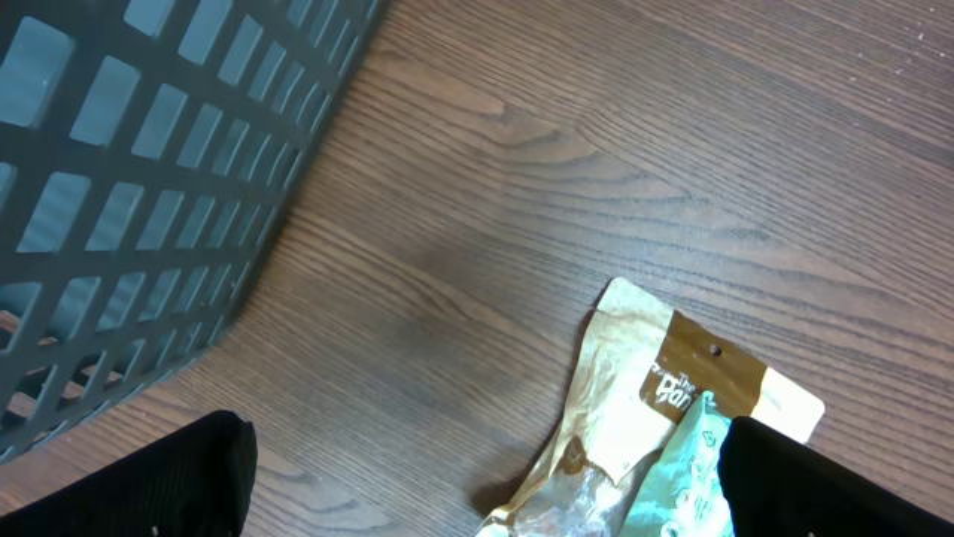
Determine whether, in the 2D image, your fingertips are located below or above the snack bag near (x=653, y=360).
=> below
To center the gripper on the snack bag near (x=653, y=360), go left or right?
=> right
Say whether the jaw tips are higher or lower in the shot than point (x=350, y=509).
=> higher
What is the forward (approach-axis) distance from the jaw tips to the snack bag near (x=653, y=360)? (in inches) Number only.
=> 6.5
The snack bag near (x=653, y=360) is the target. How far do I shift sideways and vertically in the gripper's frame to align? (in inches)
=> right: 4.1 and down: 4.1
